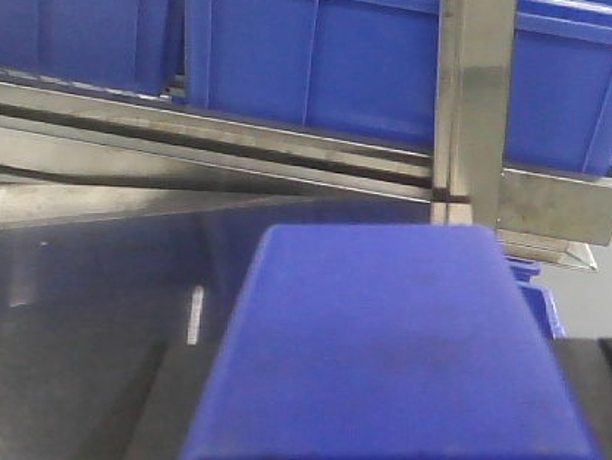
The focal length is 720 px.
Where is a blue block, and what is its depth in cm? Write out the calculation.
Pixel: (388, 421)
Endpoints: (203, 396), (570, 396)
Apparent size = 570 − 203 = 367 px
Real size ≈ 3.9 cm
Depth = focal length × real size / apparent size = 720 × 3.9 / 367 = 7.7 cm
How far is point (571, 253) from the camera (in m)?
0.761
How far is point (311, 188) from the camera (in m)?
0.703
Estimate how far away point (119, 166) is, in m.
0.696
